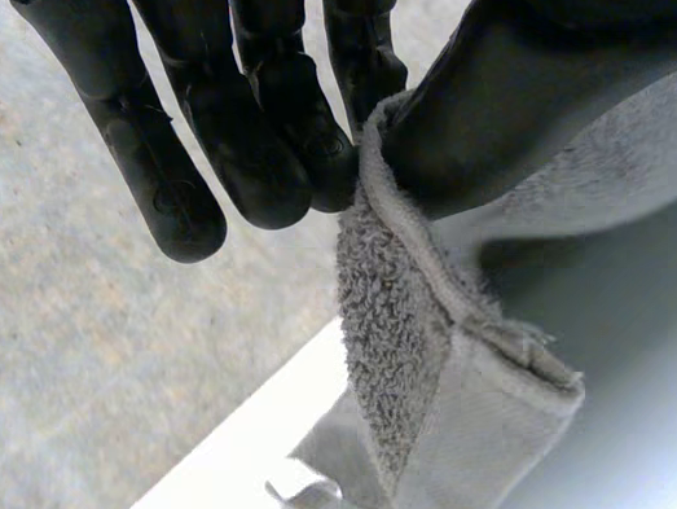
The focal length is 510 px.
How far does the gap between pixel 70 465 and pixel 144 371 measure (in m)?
0.118

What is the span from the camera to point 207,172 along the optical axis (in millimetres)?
600

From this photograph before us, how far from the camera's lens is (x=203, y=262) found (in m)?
0.595

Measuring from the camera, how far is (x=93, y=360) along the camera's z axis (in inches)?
21.38

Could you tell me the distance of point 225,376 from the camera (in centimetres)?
60.2

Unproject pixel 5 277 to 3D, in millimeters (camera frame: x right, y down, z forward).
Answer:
(-338, 24, 512)

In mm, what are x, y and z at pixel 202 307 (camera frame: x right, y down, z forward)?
(-159, 62, 593)

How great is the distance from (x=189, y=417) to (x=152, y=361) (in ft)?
0.257

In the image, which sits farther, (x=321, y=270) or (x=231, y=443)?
(x=321, y=270)

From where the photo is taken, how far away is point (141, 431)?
1.842ft

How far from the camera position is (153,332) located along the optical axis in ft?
1.869

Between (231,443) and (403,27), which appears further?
(403,27)

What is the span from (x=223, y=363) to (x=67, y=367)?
0.539 feet

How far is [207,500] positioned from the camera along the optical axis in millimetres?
470

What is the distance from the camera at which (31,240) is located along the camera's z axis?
0.522 meters

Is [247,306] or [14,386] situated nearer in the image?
[14,386]

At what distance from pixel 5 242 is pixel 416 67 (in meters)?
0.562

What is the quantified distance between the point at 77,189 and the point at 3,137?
85 millimetres

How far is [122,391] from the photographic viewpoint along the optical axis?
55.4 centimetres

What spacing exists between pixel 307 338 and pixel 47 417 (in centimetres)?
29.7

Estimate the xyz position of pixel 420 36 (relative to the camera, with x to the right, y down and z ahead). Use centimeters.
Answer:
(11.8, -31.6, 73.3)
